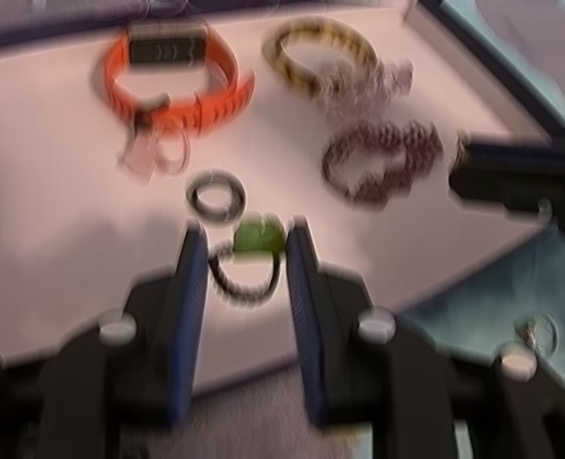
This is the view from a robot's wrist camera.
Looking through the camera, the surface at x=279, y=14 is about 0.255 m away.
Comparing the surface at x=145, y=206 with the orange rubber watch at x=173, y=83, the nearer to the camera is the surface at x=145, y=206.
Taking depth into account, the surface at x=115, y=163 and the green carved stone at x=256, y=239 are 0.096 m apart.
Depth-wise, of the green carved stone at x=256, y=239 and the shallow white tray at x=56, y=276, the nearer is the green carved stone.
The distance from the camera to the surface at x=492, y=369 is 0.077 m.
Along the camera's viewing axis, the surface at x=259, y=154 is 0.211 m out.
